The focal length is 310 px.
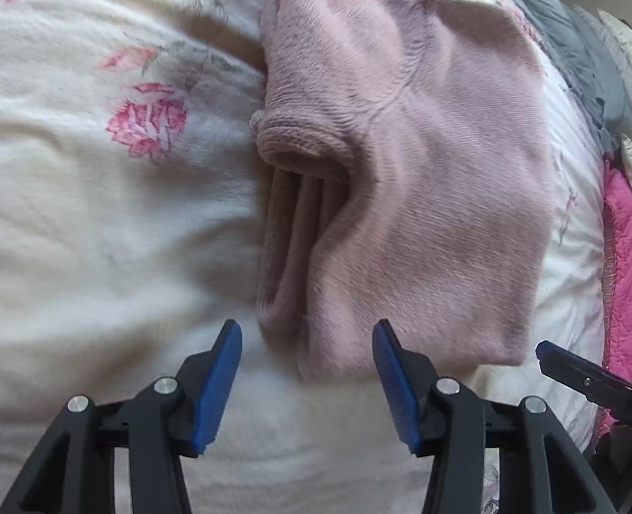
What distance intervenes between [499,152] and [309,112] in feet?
0.443

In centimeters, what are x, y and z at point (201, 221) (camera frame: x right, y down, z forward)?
(-5.4, -1.7, 13.9)

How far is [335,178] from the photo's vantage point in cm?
13.6

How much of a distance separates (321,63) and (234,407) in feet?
0.560

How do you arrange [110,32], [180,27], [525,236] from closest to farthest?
[110,32]
[180,27]
[525,236]

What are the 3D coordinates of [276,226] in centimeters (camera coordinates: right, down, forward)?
(-2.0, -1.5, 15.3)

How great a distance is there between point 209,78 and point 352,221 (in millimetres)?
106

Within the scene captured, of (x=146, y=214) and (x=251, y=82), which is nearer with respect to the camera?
(x=146, y=214)

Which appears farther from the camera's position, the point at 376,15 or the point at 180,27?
the point at 376,15

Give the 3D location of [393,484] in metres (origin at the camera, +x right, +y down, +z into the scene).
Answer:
(0.055, 0.160, 0.170)

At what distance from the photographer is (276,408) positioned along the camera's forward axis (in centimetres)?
15.0

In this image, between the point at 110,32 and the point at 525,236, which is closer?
the point at 110,32

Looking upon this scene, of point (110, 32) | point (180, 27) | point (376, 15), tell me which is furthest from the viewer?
point (376, 15)

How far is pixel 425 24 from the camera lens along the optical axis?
16.9 centimetres

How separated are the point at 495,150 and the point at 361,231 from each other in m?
0.115

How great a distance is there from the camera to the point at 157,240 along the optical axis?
0.414 feet

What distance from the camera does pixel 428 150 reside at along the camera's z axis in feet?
0.527

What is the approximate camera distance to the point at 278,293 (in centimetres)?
14.6

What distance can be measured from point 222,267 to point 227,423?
0.080 m

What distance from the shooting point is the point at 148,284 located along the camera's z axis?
123 mm

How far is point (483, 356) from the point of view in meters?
0.190

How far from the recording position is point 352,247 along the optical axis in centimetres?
14.6

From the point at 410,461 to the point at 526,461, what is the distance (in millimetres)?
157
